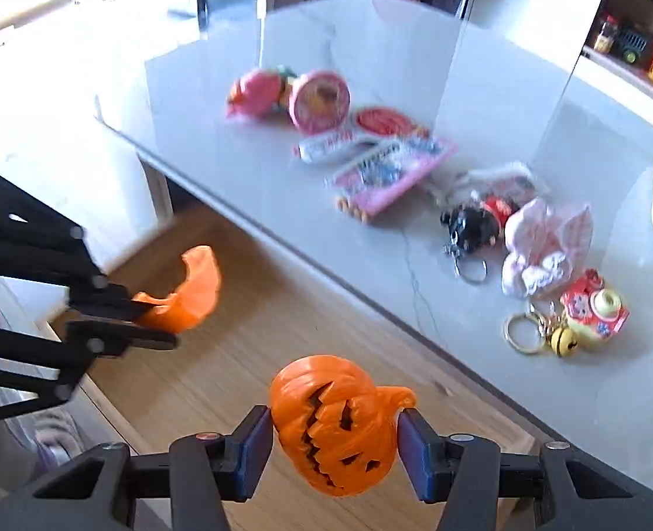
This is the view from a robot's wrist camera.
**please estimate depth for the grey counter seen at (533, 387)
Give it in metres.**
Around 0.251 metres

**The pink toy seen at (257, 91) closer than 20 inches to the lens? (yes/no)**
Yes

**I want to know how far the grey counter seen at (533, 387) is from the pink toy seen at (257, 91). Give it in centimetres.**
Around 33.0 centimetres

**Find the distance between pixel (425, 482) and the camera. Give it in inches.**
Around 3.4 inches

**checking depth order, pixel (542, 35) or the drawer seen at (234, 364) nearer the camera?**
The drawer seen at (234, 364)

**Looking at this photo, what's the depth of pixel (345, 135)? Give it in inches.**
Around 14.7 inches

